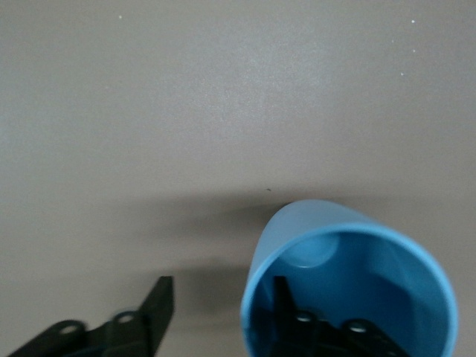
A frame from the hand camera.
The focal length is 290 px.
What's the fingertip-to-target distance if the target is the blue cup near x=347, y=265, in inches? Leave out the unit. 3.3
